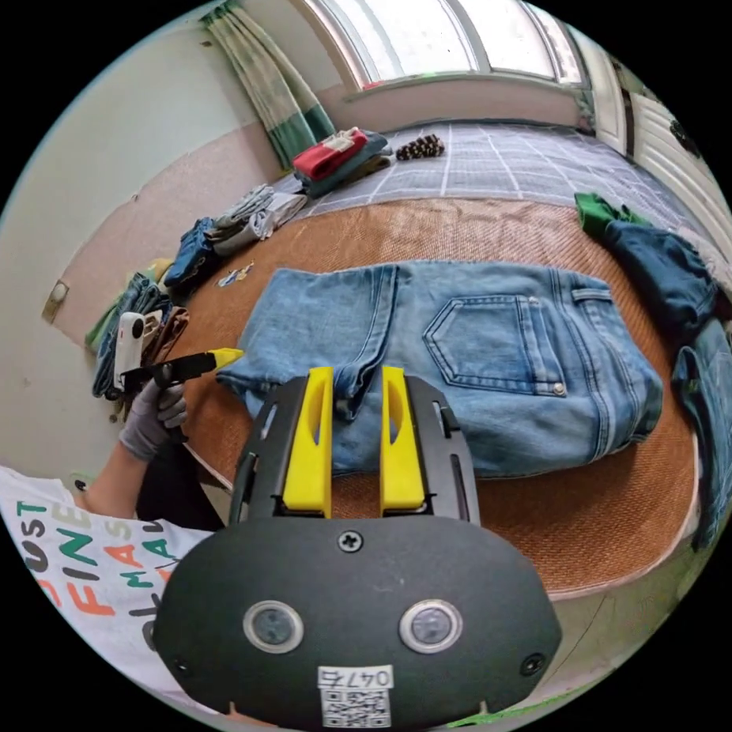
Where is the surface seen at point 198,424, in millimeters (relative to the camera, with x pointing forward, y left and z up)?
(374, 347, -117)

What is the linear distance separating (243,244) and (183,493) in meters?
0.838

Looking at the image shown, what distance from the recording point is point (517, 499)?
16.7 centimetres

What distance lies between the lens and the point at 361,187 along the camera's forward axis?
0.632 meters

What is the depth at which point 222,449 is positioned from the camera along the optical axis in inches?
12.77

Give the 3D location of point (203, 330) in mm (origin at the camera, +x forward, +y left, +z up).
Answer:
(534, 463, 106)

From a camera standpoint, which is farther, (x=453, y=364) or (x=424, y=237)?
(x=424, y=237)

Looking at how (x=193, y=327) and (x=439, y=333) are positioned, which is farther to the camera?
(x=193, y=327)

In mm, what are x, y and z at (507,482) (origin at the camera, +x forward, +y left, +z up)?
(178, -142, -116)

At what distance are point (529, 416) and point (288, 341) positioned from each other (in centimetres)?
34.1

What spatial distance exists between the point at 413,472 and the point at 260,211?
3.234 ft

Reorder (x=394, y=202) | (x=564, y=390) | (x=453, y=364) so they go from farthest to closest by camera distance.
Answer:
(x=394, y=202)
(x=453, y=364)
(x=564, y=390)

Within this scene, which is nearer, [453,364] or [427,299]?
[453,364]

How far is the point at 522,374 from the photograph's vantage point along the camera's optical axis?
0.199 m

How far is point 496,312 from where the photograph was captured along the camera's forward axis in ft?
0.846

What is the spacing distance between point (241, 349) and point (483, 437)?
415 millimetres

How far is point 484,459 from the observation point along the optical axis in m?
0.170

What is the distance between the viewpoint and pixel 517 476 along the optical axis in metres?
0.164

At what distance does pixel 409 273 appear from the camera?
342mm

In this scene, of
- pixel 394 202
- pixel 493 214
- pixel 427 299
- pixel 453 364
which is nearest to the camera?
pixel 453 364

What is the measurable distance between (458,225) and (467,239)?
0.057 metres

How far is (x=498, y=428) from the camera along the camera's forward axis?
0.167 m

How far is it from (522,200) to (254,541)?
27.71 inches
